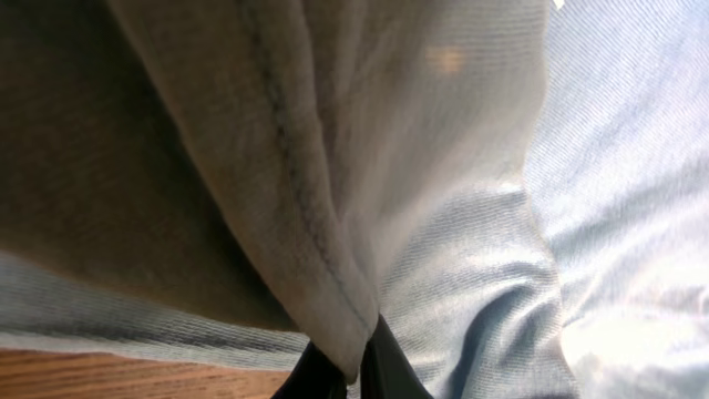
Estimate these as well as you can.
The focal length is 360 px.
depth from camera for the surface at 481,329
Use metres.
0.146

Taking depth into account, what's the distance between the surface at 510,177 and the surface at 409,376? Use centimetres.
8.2

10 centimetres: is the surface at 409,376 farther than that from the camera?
No.

